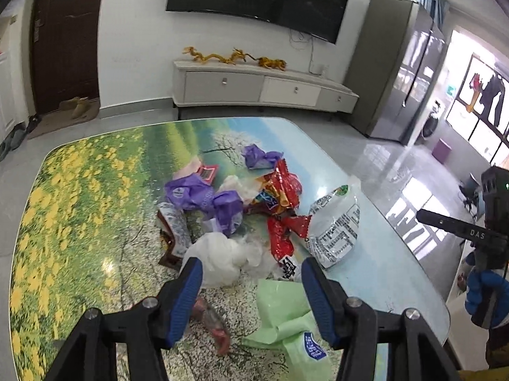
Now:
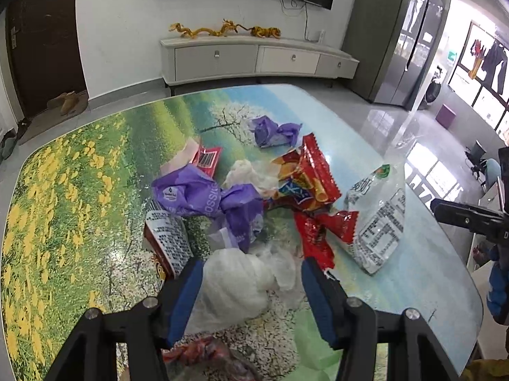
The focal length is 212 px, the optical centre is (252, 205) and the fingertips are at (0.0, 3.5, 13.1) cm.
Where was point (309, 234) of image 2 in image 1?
[277, 233]
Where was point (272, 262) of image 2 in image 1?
[246, 247]
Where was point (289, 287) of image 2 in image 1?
[256, 265]
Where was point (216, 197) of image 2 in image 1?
[210, 196]
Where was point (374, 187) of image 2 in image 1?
[333, 202]
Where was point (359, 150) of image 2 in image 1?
[332, 176]
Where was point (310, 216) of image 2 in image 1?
[278, 219]
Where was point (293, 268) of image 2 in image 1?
[260, 253]
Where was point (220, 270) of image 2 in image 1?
[208, 245]
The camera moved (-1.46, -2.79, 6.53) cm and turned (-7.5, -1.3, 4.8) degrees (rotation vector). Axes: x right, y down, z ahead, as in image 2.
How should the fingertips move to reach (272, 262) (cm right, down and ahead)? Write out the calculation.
In image 1: (246, 247)
Lens distortion: small
With the camera's turn undone = (246, 247) rotated by (7.5, 1.3, -4.8) degrees = (253, 219)
Parallax in y = 219 - 262 = -43 px
Pixels from centre = 219 - 205 = 14 px
Depth = (focal length * move down - pixels from centre * move ahead) / parallax = (212 * (-2.79) - 14 * 6.53) / (-43) = (-591.48 - 91.42) / (-43) = -682.9 / (-43) = 15.9 cm
Right of the camera = (x - centre x) * depth / focal length = (272 - 252) * 15.9 / 212 = 1.5 cm
Down from the camera = (y - centre y) * depth / focal length = (262 - 205) * 15.9 / 212 = 4.3 cm
Offset = (right, down, depth) - fingertips = (1.5, 4.3, 15.9) - (0.0, 3.5, 13.1) = (1.5, 0.8, 2.8) cm
Would closing now pinch that exact spot? no
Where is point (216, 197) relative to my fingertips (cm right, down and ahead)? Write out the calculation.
In image 1: (210, 196)
Lens distortion: small
With the camera's turn undone = (210, 196) rotated by (7.5, 1.3, -4.8) degrees = (213, 171)
Parallax in y = 171 - 197 = -26 px
Pixels from centre = 171 - 205 = -34 px
Depth = (focal length * move down - pixels from centre * move ahead) / parallax = (212 * (-2.79) - (-34) * 6.53) / (-26) = (-591.48 - (-222.02)) / (-26) = -369.46 / (-26) = 14.2 cm
Right of the camera = (x - centre x) * depth / focal length = (216 - 252) * 14.2 / 212 = -2.4 cm
Down from the camera = (y - centre y) * depth / focal length = (197 - 205) * 14.2 / 212 = -0.5 cm
Offset = (right, down, depth) - fingertips = (-2.4, -0.5, 14.2) - (0.0, 3.5, 13.1) = (-2.4, -4.0, 1.1) cm
Would closing now pinch that exact spot? no
